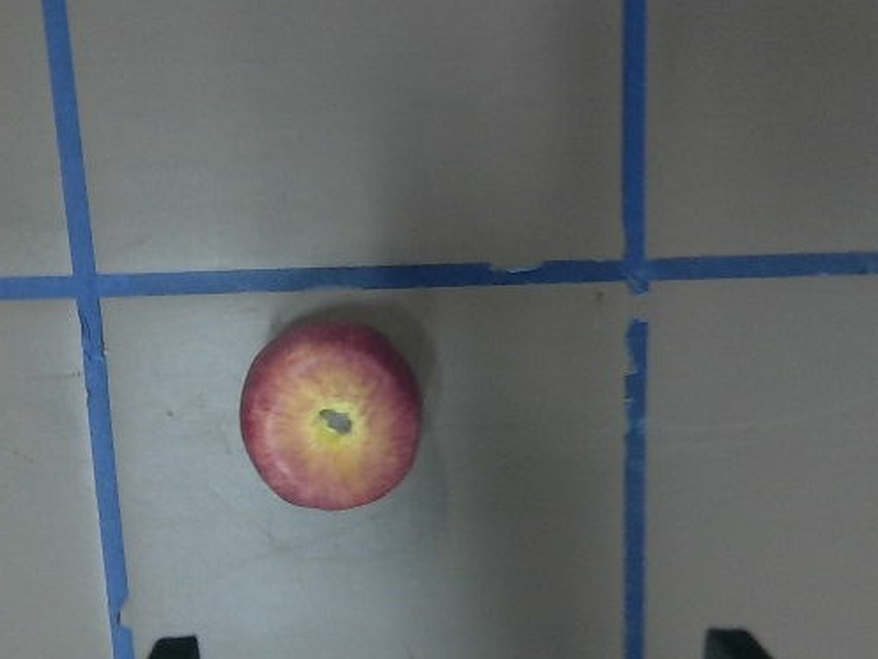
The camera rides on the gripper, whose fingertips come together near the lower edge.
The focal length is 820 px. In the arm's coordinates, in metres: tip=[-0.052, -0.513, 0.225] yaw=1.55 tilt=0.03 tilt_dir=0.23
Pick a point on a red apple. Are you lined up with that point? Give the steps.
Red apple: pixel (330, 395)
Going straight down, the gripper lands at: (415, 445)
Gap right in the picture ≈ -0.032 m
Gap up in the picture ≈ 0.021 m
Picture right, in the arm's axes = (cos(yaw), sin(yaw)) = (cos(1.55), sin(1.55)) = (0.021, 1.000)
Picture up, in the arm's axes = (-sin(yaw), cos(yaw)) = (-1.000, 0.021)
Move = gap right * picture right + gap up * picture up = -0.032 * (0.021, 1.000) + 0.021 * (-1.000, 0.021) = (-0.022, -0.032) m
Goal = tip + move = (-0.052, -0.513) + (-0.022, -0.032) = (-0.074, -0.545) m
Length of the move = sqrt((-0.022)^2 + (-0.032)^2) = 0.039 m
Lined up (within 0.02 m)? 0.039 >= 0.02, so no
